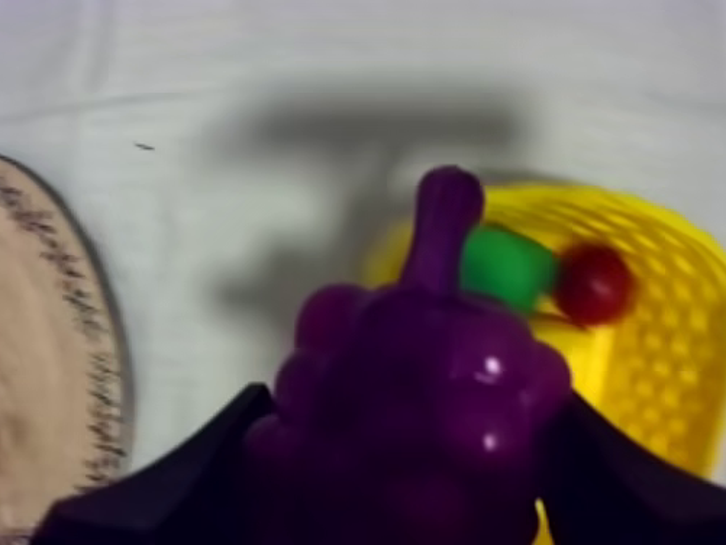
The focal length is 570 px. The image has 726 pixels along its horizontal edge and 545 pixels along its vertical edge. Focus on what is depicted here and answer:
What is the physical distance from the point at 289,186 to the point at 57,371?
198 mm

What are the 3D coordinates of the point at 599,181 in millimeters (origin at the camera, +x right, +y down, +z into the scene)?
(143, -56, 321)

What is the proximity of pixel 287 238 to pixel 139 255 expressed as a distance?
9.6cm

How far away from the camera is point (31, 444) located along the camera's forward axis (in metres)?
0.337

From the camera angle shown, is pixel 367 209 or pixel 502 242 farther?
pixel 367 209

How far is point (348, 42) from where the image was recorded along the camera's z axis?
322 mm

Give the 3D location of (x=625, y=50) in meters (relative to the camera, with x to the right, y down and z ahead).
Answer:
(0.166, -0.146, 0.316)

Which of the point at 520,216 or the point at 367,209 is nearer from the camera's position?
the point at 520,216

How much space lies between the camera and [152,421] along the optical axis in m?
0.336

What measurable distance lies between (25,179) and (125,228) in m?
0.083

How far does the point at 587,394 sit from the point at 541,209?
14.1 centimetres

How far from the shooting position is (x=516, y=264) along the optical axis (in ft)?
0.880

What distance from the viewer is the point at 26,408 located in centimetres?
33.7

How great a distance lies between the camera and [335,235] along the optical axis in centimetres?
32.7

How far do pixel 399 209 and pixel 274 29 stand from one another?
13.7 cm

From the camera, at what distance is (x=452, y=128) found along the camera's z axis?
1.057ft

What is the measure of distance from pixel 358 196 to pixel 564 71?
150mm

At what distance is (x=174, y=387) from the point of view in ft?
1.098

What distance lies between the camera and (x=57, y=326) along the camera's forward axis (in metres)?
0.330

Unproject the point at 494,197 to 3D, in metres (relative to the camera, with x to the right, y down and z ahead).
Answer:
(0.054, -0.031, 0.225)

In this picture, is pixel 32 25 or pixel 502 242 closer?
pixel 502 242
